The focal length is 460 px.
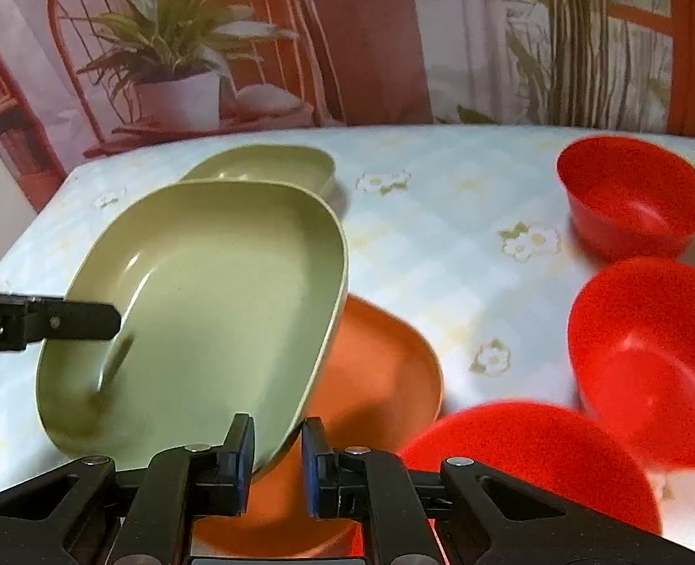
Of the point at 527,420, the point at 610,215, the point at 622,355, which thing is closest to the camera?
the point at 527,420

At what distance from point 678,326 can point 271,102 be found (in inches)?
20.51

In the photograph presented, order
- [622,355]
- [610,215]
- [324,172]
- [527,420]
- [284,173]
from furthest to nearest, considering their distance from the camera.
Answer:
[284,173] → [324,172] → [610,215] → [622,355] → [527,420]

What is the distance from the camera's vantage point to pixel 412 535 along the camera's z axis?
6.3 cm

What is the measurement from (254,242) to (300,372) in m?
0.068

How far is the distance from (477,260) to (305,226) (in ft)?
0.514

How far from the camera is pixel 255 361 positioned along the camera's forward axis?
0.581 feet

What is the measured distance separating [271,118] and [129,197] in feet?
0.727

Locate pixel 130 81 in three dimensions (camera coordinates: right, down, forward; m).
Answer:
(-0.303, -0.299, 0.589)

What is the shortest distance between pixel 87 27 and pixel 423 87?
470 mm

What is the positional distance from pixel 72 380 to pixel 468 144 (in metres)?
0.379

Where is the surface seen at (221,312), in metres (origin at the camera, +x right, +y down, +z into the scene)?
(-0.052, 0.012, 0.192)

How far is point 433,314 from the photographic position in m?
0.286

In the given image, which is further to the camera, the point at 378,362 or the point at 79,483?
the point at 378,362

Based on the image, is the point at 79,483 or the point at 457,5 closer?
the point at 79,483

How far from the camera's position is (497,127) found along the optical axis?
0.446 metres

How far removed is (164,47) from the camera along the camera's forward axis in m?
0.536

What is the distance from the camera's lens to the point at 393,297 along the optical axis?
11.85 inches

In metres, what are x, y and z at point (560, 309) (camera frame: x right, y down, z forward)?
(0.132, 0.014, 0.270)

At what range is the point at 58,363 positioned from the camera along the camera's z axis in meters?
0.179

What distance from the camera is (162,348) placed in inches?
7.42

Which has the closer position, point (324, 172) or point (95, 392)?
point (95, 392)

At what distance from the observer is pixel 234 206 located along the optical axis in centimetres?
20.8
